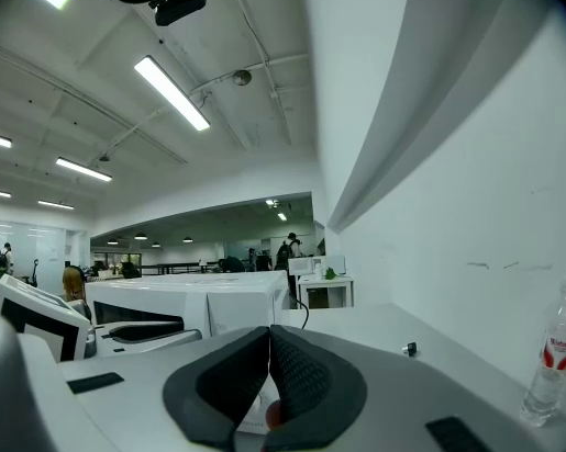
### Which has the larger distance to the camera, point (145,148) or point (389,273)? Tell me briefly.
That's point (145,148).

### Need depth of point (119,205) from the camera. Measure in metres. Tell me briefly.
Somewhere near 3.76 metres.

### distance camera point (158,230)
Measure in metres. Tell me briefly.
Roughly 4.25 metres.

